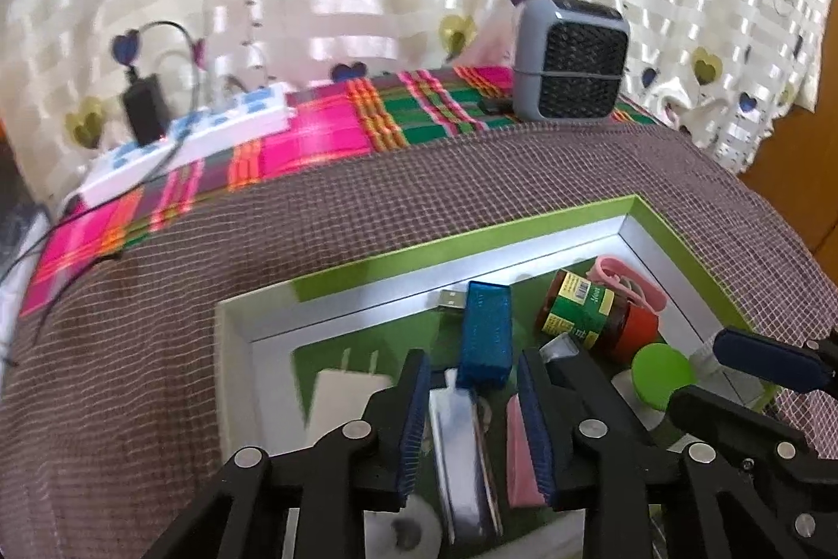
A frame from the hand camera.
<question>If the white power strip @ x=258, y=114 and the blue block @ x=486, y=360 were packed in a box in reverse order from how the photo shows them, which side would the white power strip be on, right or left?</question>
<answer>Right.</answer>
<question>If a grayscale depth render shows close things white and distant things black, which would be whiter, the white power strip or the blue block @ x=486, y=360?</question>
<answer>The blue block.</answer>
<question>Which way should the white power strip slide to reach the farther side edge of the photo, right or left?</question>
<answer>Right.</answer>
<question>If the photo is rotated 90 degrees clockwise, which ends up farther right: the white power strip or the blue block @ x=486, y=360?</question>
<answer>The white power strip.</answer>
<question>If a printer prints this photo starting from its top edge, which of the blue block @ x=486, y=360 or the white power strip gets printed first?</question>
<answer>The white power strip.</answer>
